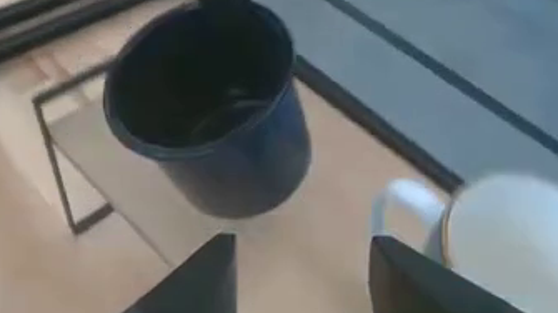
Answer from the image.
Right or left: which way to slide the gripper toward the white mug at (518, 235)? right
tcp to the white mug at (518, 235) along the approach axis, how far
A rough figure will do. 14 cm
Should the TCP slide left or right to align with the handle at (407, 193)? right
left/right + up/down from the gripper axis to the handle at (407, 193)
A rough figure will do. 7 cm right; 6 cm down
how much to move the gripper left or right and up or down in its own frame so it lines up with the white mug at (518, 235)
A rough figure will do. 11 cm right; 6 cm down
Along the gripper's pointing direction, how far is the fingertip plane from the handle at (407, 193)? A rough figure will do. 18 cm
